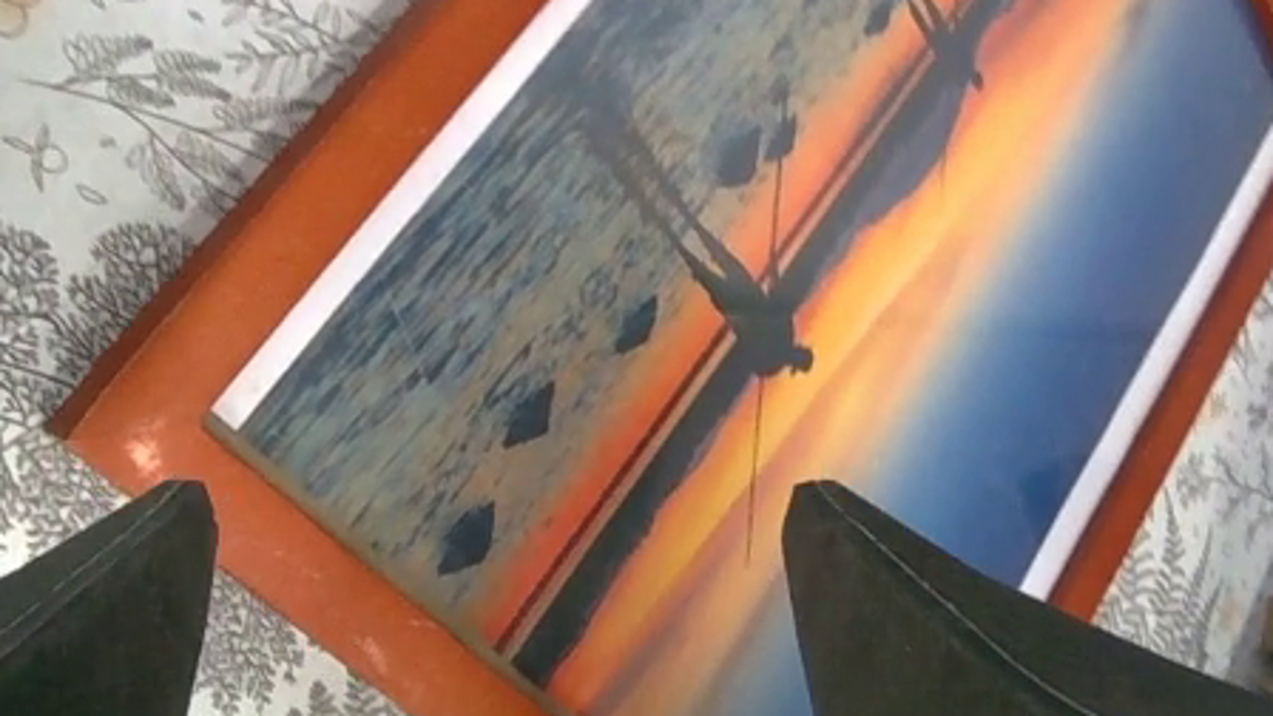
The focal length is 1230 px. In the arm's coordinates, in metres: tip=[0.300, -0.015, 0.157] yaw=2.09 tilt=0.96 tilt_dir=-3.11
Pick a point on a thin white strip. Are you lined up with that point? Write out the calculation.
Thin white strip: at (421, 191)
Spot straight below the gripper: (162, 392)
Offset right in the picture ≈ 0.063 m
Offset up in the picture ≈ 0.045 m
Picture right, in the arm's axes = (cos(yaw), sin(yaw)) = (cos(2.09), sin(2.09)) = (-0.496, 0.868)
Picture up, in the arm's axes = (-sin(yaw), cos(yaw)) = (-0.868, -0.496)
Move = offset right × picture right + offset up × picture up = 0.063 × (-0.496, 0.868) + 0.045 × (-0.868, -0.496) = (-0.070, 0.032) m
New position = tip + move = (0.300, -0.015) + (-0.070, 0.032) = (0.230, 0.017) m
Distance to move = √((-0.070)² + 0.032²) = 0.077 m
Lined up (within 0.02 m)? 0.077 ≥ 0.02, so no
